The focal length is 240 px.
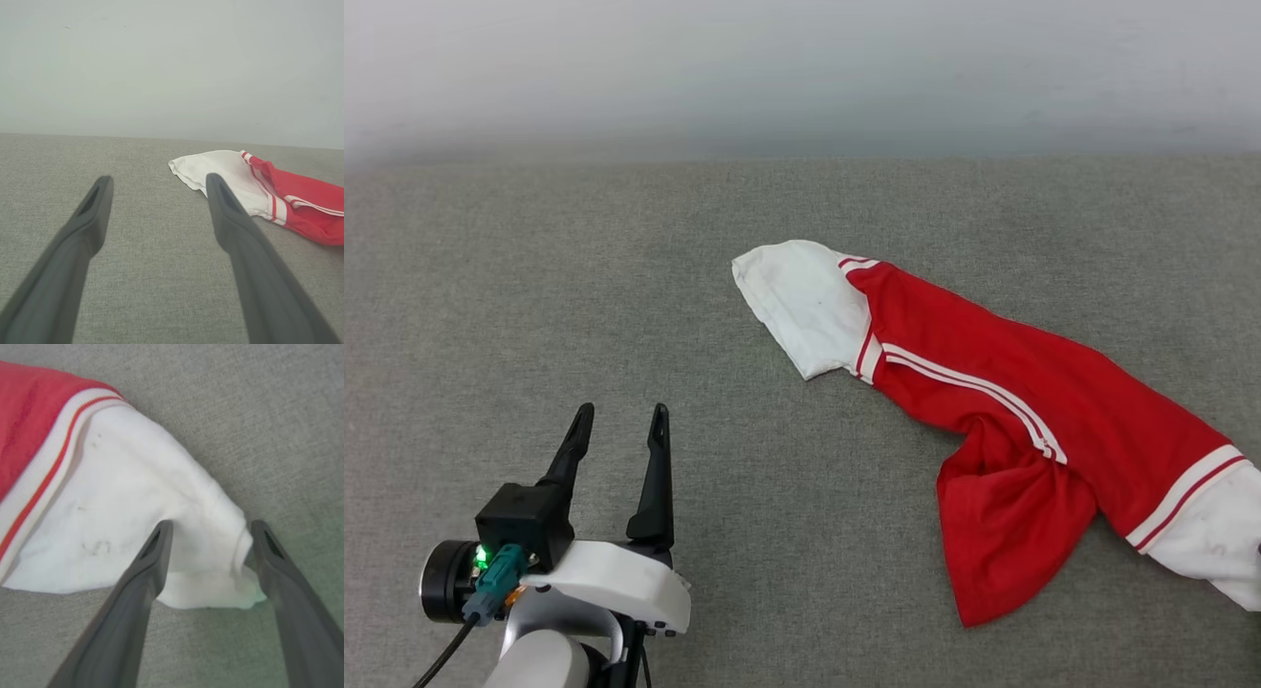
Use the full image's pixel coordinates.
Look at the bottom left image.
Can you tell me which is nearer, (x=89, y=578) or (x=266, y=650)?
(x=266, y=650)

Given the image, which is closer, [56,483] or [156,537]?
[156,537]

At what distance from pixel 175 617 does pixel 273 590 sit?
2.34 inches

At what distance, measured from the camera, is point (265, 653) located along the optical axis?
3.98 inches

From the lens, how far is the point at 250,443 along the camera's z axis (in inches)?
4.36

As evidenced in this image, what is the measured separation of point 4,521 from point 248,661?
0.433 feet

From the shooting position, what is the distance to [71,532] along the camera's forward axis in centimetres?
12.3

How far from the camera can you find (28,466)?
118 mm

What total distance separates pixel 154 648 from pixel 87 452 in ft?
0.34

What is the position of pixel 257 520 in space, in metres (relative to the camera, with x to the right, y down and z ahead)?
(0.037, 0.002, 0.096)

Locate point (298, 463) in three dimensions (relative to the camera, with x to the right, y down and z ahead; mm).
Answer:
(59, -25, 101)

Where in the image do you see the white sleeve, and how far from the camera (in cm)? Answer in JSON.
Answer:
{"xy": [118, 487], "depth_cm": 11.6}

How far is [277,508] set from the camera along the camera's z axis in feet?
0.34

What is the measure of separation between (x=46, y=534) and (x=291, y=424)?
132 millimetres

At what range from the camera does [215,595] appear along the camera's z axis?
10.6 cm

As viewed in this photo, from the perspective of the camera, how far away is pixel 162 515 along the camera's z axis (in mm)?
109

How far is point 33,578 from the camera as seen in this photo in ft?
0.42

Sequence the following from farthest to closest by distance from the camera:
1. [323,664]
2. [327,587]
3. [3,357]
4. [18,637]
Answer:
[3,357]
[18,637]
[327,587]
[323,664]
